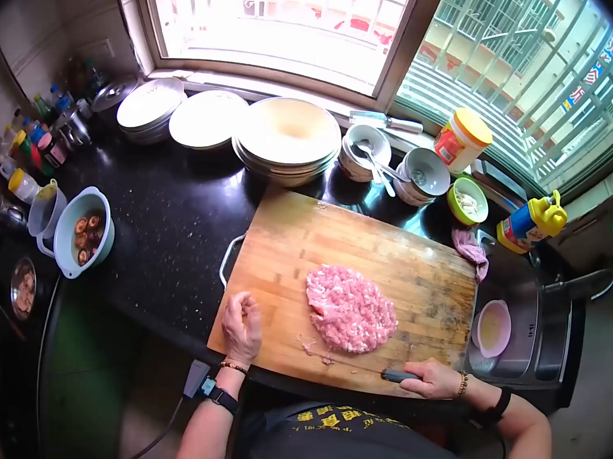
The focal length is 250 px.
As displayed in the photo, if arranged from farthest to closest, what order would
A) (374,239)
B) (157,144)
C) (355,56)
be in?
1. (355,56)
2. (157,144)
3. (374,239)

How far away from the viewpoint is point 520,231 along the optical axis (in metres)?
0.498

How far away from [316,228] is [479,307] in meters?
0.677

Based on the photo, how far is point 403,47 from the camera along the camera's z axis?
37.6 centimetres

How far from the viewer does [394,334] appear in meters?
0.438

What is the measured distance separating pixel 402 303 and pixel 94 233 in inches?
27.61

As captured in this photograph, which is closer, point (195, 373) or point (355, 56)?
point (195, 373)

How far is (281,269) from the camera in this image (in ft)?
1.518

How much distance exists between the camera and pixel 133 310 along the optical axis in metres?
0.411

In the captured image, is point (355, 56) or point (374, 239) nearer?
point (374, 239)

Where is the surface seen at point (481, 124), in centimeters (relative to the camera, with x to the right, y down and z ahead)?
(41.1, -25.1, 43.3)

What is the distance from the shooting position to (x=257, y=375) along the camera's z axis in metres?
0.392

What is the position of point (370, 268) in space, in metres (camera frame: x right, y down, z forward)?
(0.129, 0.079, 0.484)

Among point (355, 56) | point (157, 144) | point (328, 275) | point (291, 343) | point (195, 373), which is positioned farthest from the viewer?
point (355, 56)

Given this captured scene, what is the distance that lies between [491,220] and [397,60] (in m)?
0.505

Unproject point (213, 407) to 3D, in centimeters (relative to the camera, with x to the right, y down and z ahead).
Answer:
(-13.3, 25.7, 27.0)

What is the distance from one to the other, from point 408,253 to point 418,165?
19.9 cm

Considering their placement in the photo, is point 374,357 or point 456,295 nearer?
point 374,357

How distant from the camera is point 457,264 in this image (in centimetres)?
51.5

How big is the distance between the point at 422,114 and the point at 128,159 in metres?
0.816

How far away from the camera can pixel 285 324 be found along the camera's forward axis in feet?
1.401

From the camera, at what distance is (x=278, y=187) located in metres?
0.521

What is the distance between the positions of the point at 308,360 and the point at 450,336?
0.322m
